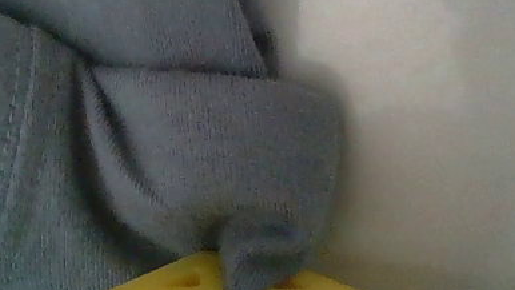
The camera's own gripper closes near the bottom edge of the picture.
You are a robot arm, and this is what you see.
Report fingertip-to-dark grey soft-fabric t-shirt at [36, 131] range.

44 millimeters

